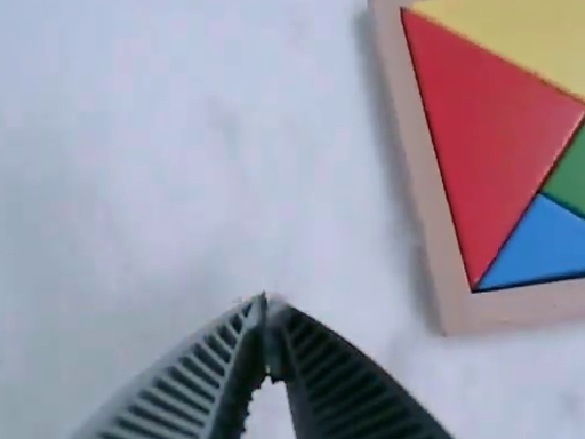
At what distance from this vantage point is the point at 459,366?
0.461ft

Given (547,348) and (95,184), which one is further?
(95,184)

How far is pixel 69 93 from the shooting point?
6.98 inches

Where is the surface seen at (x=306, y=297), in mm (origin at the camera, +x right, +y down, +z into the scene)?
(4, 23, 149)

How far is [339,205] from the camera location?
0.156 metres

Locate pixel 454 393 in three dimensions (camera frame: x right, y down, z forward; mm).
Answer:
(44, 47, 139)

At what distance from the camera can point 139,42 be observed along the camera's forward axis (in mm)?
182

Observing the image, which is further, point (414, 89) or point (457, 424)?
point (414, 89)

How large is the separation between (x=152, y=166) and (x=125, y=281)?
1.50 inches

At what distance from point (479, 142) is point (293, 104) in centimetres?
5.9

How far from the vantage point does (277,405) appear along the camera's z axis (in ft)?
0.472

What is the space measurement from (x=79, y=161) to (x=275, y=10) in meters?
0.084

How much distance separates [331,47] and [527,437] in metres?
0.129

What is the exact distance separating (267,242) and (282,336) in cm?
4.3

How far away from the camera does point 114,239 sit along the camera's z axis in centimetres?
16.0

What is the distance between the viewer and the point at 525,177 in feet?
0.499

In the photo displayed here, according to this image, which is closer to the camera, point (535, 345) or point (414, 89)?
point (535, 345)

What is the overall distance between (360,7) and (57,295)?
5.31 inches

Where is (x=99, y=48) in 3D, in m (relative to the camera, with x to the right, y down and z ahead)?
(-0.068, -0.060, 0.183)

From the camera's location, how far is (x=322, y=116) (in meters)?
0.165

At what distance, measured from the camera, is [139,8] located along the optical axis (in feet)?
0.605
